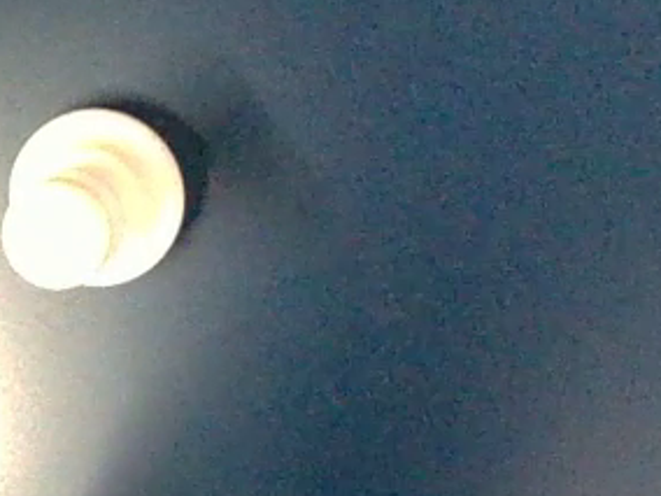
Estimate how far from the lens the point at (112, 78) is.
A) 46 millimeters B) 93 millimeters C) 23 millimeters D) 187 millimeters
B
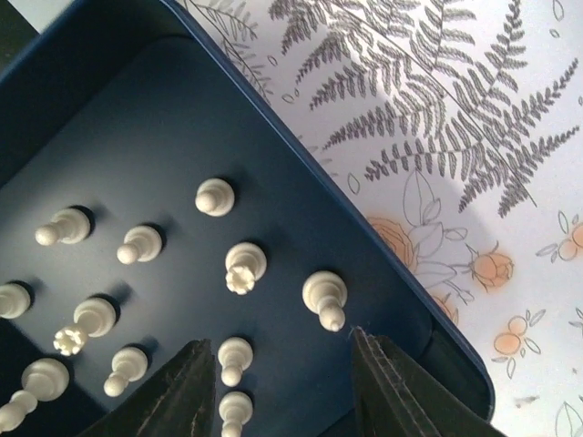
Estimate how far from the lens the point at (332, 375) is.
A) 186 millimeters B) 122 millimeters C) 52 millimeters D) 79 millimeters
A
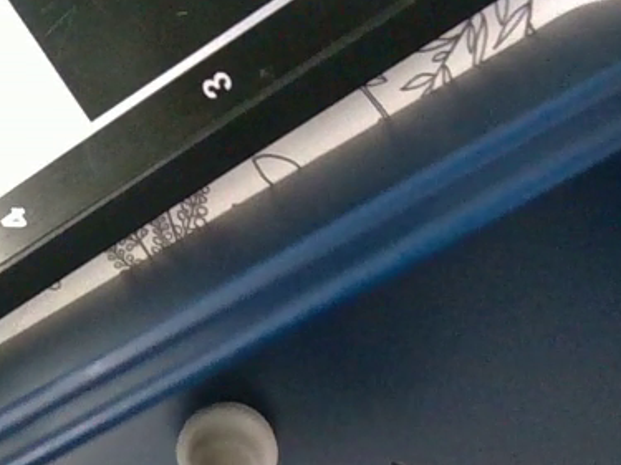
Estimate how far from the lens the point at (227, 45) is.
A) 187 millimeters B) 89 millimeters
B
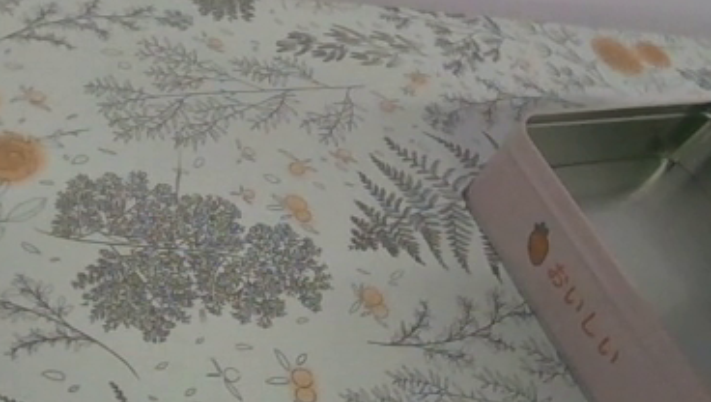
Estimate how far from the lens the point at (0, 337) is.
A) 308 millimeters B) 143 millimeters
A
